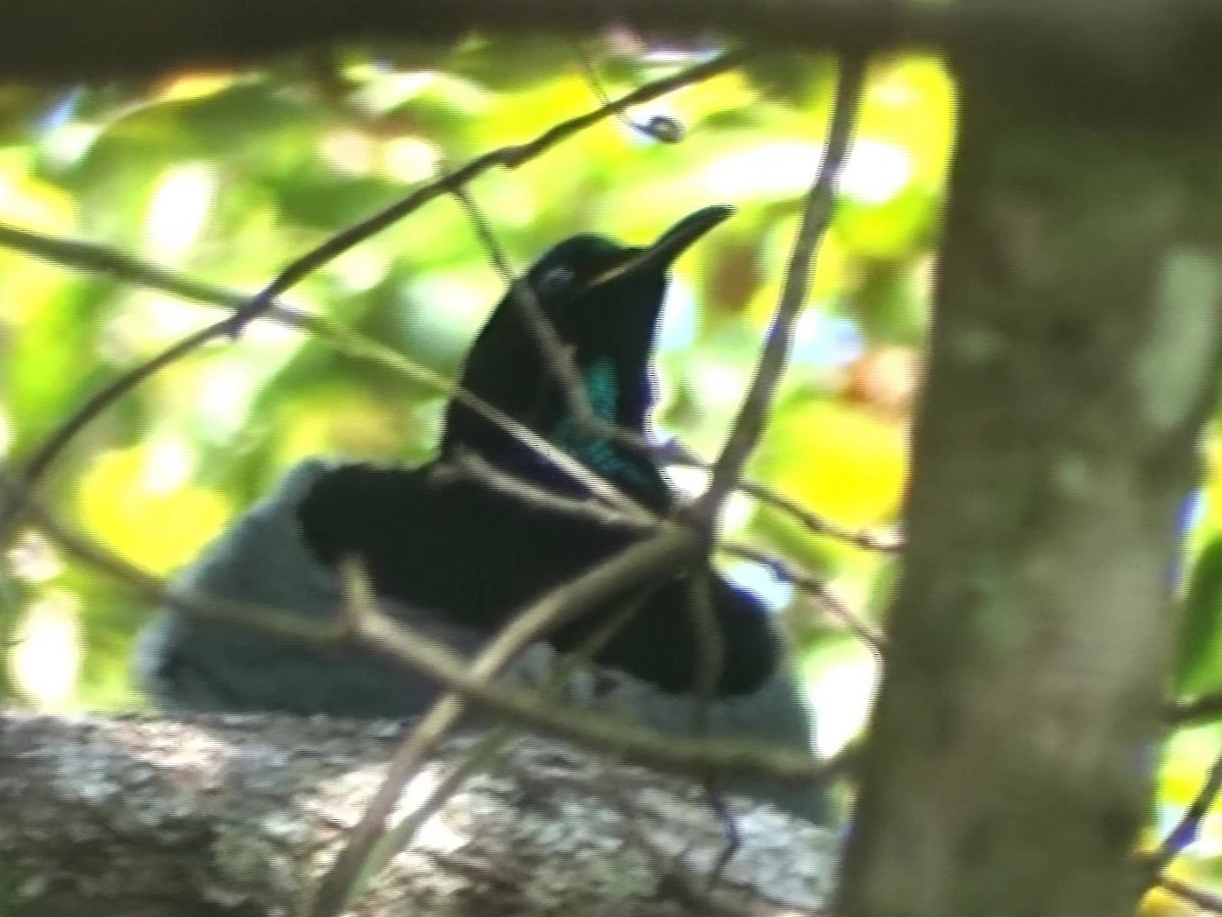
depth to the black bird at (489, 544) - 81.3 centimeters.
